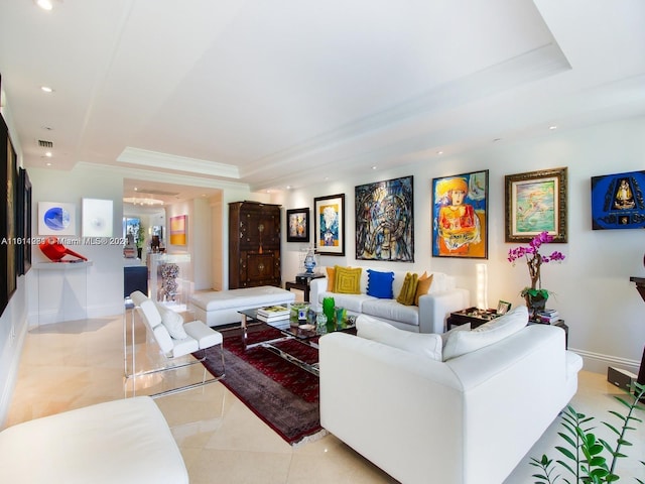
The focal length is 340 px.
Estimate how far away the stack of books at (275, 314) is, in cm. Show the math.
Edge pixels: (256, 316), (290, 311)
Real size: about 38.8 cm
Size in the image = sqrt((290 - 256)^2 + (316 - 311)^2) = 34 px
Distance from the camera = focal length * real size / size in the image = 340 * 38.8 / 34 = 388.0 cm
